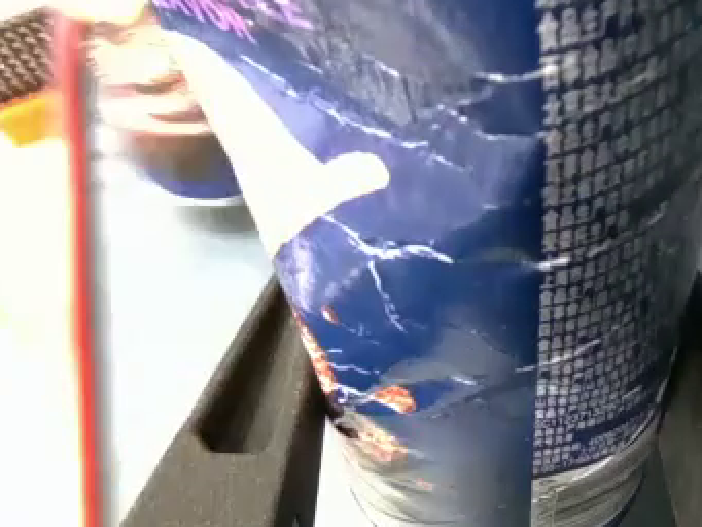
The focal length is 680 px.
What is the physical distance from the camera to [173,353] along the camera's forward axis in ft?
0.801

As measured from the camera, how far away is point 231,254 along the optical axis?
270mm

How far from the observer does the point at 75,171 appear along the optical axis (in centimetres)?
32.9

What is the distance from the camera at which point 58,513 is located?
0.215 meters

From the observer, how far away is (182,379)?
236 millimetres

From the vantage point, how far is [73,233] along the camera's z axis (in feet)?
0.976

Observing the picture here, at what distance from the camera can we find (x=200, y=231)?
0.924 feet

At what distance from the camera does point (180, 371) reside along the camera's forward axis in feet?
0.782

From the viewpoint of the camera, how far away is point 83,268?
0.281m
